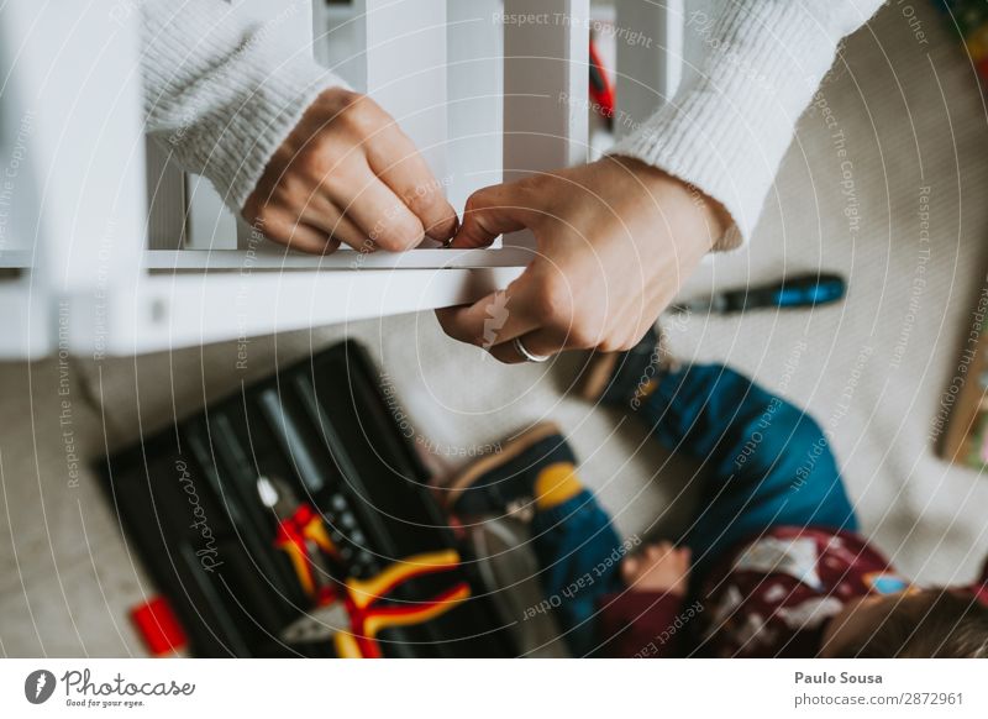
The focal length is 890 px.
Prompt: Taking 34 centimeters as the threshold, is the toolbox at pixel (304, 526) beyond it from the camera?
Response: Yes.

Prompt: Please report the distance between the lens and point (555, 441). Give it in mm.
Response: ~861 millimeters.

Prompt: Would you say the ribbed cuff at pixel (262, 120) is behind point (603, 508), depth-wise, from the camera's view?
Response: No.

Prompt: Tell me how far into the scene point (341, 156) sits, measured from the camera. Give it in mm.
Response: ~542 millimeters.

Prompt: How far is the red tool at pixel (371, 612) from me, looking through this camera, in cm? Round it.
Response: ~77 centimeters.

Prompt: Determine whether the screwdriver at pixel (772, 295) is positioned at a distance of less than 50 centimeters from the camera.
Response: No.

